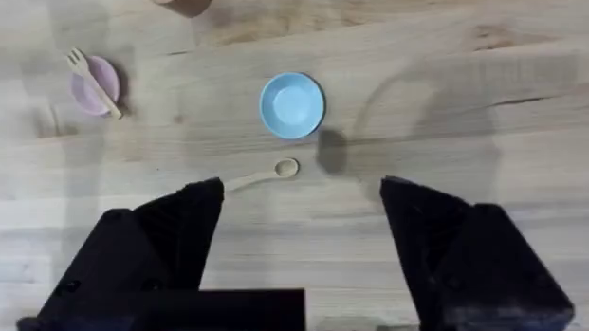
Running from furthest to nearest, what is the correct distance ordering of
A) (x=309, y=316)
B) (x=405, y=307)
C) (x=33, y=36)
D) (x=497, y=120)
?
(x=33, y=36)
(x=309, y=316)
(x=405, y=307)
(x=497, y=120)

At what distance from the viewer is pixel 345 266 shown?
440 mm

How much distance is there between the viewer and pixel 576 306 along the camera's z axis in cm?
38.2

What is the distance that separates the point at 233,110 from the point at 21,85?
33.8 centimetres

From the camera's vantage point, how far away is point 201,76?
446 mm

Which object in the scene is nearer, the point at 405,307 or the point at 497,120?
the point at 497,120

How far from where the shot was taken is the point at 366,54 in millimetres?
394

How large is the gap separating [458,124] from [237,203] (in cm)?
28.6

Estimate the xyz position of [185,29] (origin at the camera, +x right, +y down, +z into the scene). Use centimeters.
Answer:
(-13.9, -17.3, 44.1)

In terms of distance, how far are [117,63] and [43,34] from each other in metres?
0.126

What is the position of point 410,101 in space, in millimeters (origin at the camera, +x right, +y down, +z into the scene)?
(131, -73, 390)

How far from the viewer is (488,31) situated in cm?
36.2

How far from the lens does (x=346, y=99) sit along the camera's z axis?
40.6cm

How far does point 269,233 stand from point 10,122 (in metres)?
0.433

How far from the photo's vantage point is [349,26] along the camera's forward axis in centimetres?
39.3

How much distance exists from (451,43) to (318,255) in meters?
0.295

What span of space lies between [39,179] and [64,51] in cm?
19.9

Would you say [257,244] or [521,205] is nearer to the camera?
[521,205]

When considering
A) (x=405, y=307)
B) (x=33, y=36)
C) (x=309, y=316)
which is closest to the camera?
(x=405, y=307)

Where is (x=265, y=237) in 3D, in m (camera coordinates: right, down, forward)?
(-0.039, 0.095, 0.460)

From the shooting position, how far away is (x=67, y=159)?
20.33 inches

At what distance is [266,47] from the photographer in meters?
0.420

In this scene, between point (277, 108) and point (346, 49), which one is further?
point (277, 108)
